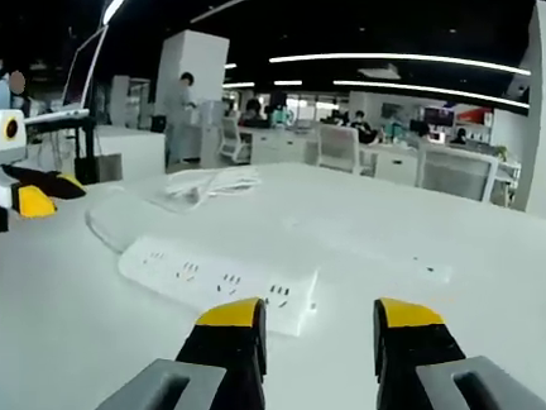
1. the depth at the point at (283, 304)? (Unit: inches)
8.7 in
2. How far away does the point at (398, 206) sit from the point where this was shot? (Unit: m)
0.592 m
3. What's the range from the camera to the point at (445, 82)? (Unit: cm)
371.5 cm
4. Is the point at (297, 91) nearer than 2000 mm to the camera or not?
nope
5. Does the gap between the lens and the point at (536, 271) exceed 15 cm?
yep
